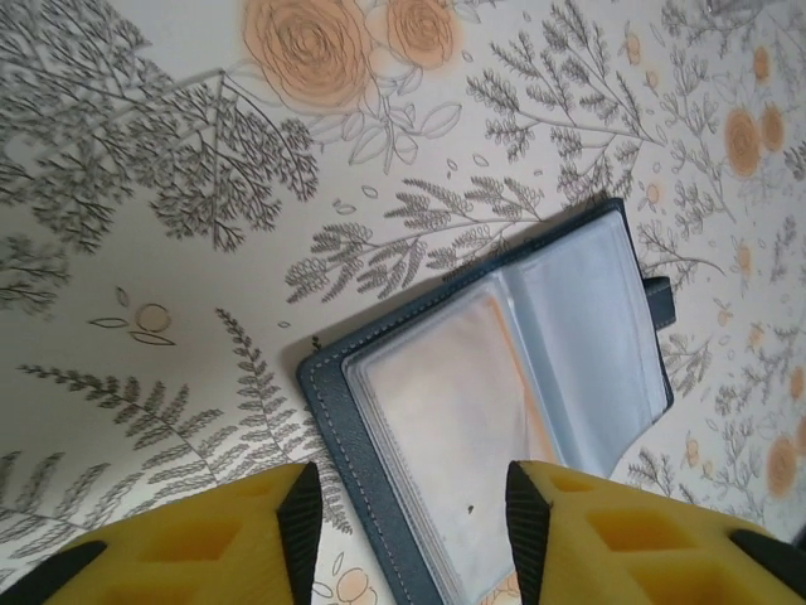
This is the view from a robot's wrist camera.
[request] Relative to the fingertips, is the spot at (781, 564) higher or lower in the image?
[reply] lower
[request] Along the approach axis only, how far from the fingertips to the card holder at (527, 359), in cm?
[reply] ~8.0 centimeters
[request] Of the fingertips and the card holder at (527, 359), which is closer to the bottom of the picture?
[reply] the fingertips
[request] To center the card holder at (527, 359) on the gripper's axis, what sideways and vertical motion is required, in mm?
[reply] 41 millimeters right / 23 millimeters down
